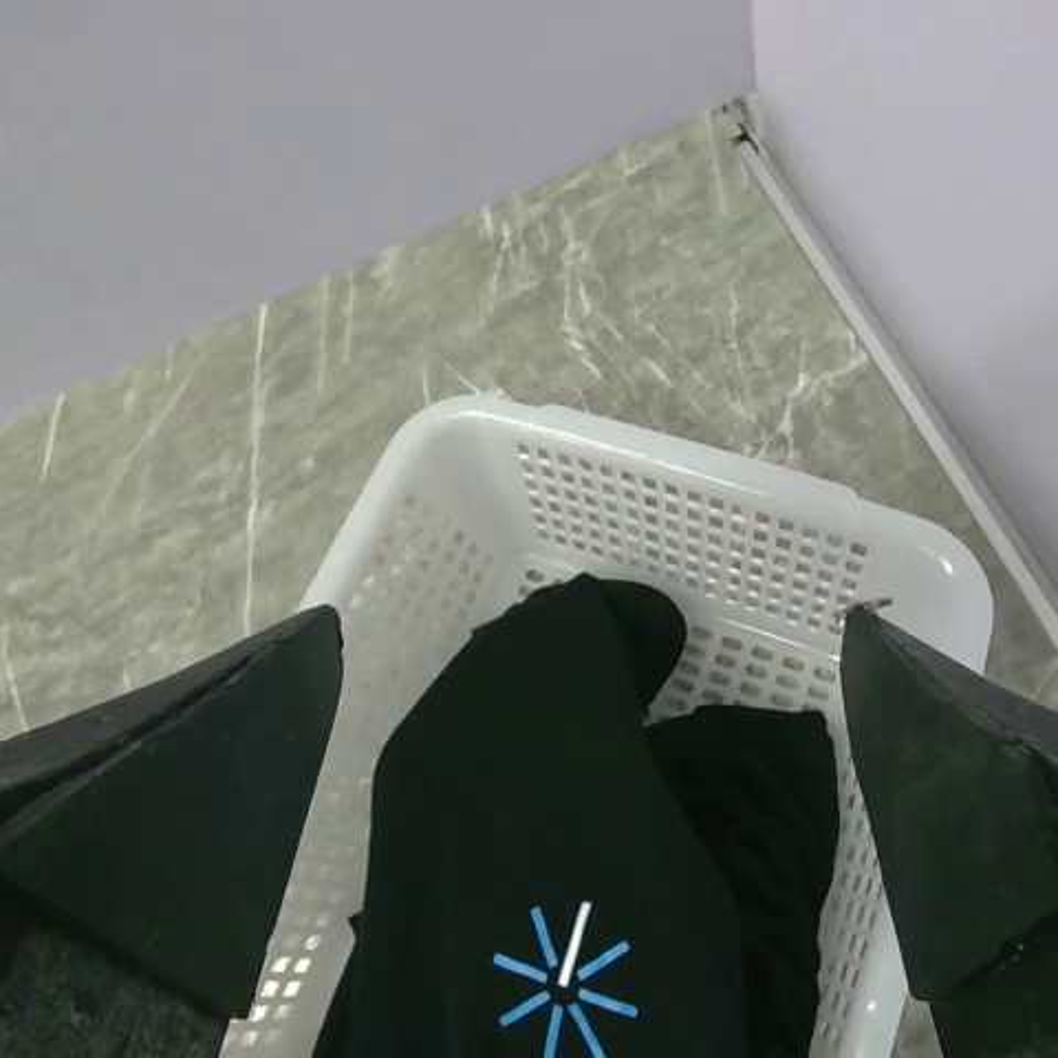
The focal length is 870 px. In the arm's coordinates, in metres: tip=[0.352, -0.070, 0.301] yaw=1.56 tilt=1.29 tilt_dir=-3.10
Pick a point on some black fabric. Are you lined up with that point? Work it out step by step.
Black fabric: pixel (748, 772)
Spot straight below the gripper: (711, 792)
Gap right in the picture ~ 0.015 m
Gap up in the picture ~ 0.009 m
Picture right, in the arm's axes = (cos(yaw), sin(yaw)) = (cos(1.56), sin(1.56)) = (0.011, 1.000)
Picture up, in the arm's axes = (-sin(yaw), cos(yaw)) = (-1.000, 0.011)
Move = gap right * picture right + gap up * picture up = 0.015 * (0.011, 1.000) + 0.009 * (-1.000, 0.011) = (-0.009, 0.015) m
Target = tip + move = (0.352, -0.070) + (-0.009, 0.015) = (0.343, -0.055) m
Length of the move = sqrt((-0.009)**2 + 0.015**2) = 0.017 m
Lined up (within 0.02 m)? 0.017 < 0.02, so yes
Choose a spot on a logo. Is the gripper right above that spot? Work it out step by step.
Logo: pixel (563, 970)
Spot straight below the gripper: (711, 792)
Gap right in the picture ~ -0.047 m
Gap up in the picture ~ -0.066 m
Picture right, in the arm's axes = (cos(yaw), sin(yaw)) = (cos(1.56), sin(1.56)) = (0.011, 1.000)
Picture up, in the arm's axes = (-sin(yaw), cos(yaw)) = (-1.000, 0.011)
Move = gap right * picture right + gap up * picture up = -0.047 * (0.011, 1.000) + (-0.066) * (-1.000, 0.011) = (0.065, -0.048) m
Target = tip + move = (0.352, -0.070) + (0.065, -0.048) = (0.417, -0.118) m
Length of the move = sqrt(0.065**2 + (-0.048)**2) = 0.081 m
Lined up (within 0.02 m)? 0.081 >= 0.02, so no
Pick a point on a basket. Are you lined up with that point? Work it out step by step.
Basket: pixel (494, 497)
Spot straight below the gripper: (711, 792)
Gap right in the picture ~ -0.102 m
Gap up in the picture ~ 0.140 m
Picture right, in the arm's axes = (cos(yaw), sin(yaw)) = (cos(1.56), sin(1.56)) = (0.011, 1.000)
Picture up, in the arm's axes = (-sin(yaw), cos(yaw)) = (-1.000, 0.011)
Move = gap right * picture right + gap up * picture up = -0.102 * (0.011, 1.000) + 0.140 * (-1.000, 0.011) = (-0.141, -0.100) m
Target = tip + move = (0.352, -0.070) + (-0.141, -0.100) = (0.211, -0.170) m
Length of the move = sqrt((-0.141)**2 + (-0.100)**2) = 0.173 m
Lined up (within 0.02 m)? 0.173 >= 0.02, so no
